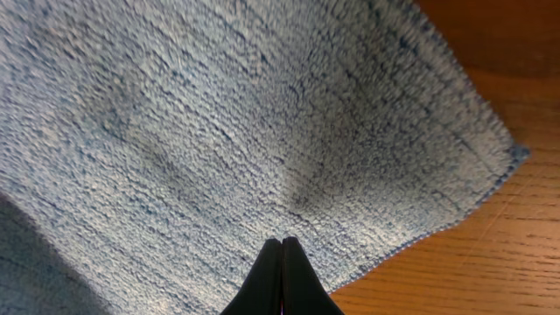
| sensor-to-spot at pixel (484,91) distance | 8.7 cm |
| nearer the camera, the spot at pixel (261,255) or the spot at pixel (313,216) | the spot at pixel (261,255) |
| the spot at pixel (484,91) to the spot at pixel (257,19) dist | 7.3 cm |
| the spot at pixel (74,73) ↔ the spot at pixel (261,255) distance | 8.8 cm |
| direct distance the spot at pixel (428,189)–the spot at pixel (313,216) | 4.2 cm |
